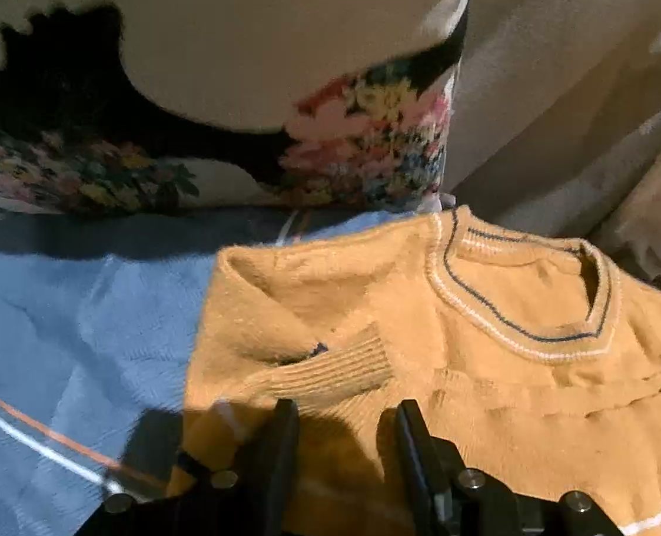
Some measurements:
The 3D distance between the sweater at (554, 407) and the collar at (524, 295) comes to 3 in.
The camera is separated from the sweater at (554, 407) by 5 in.
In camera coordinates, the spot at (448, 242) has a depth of 7 in.
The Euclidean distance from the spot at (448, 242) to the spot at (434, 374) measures 3 in.
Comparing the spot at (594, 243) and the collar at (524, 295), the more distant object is the spot at (594, 243).
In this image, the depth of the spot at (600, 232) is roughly 9 in.
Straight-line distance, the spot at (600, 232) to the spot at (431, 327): 8 in.
